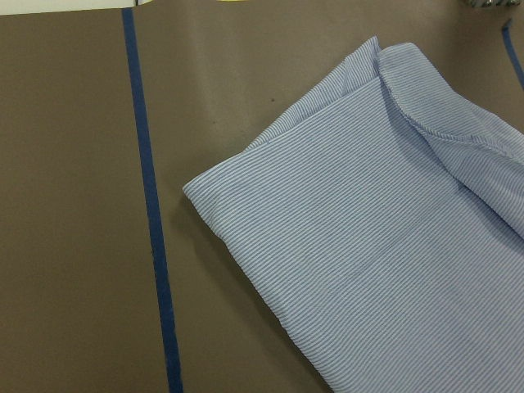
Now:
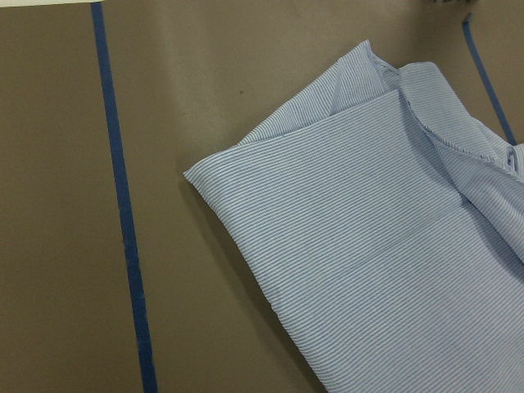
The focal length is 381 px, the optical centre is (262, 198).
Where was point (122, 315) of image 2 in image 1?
[150, 329]
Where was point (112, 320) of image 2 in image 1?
[140, 334]
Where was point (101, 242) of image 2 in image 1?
[130, 254]
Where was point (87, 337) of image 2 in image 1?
[115, 351]
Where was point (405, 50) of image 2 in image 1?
[442, 57]
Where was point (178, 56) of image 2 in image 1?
[208, 63]
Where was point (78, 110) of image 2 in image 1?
[108, 117]
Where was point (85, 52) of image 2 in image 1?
[116, 59]
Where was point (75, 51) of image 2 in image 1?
[106, 58]
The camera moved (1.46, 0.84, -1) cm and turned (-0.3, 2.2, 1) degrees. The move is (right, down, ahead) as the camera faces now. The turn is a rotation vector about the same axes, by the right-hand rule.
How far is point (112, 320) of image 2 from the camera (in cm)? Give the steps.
Same point in image 1: (140, 334)
Lens distortion: small
Without the rotation = (140, 334) rotated by (0.3, -2.2, -1) degrees = (126, 336)
Parallax in y = 336 - 320 = 16 px
Pixels from centre = 336 - 198 = 138 px
Depth = (focal length * move down - pixels from centre * move ahead) / parallax = (381 * 0.84 - 138 * (-1)) / 16 = (320.04 - (-138)) / 16 = 458.04 / 16 = 28.6 cm
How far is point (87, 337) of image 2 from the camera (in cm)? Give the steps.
Same point in image 1: (115, 351)
Lens distortion: small
Without the rotation = (115, 351) rotated by (0.3, -2.2, -1) degrees = (101, 354)
Parallax in y = 354 - 337 = 17 px
Pixels from centre = 354 - 198 = 156 px
Depth = (focal length * move down - pixels from centre * move ahead) / parallax = (381 * 0.84 - 156 * (-1)) / 17 = (320.04 - (-156)) / 17 = 476.04 / 17 = 28.0 cm
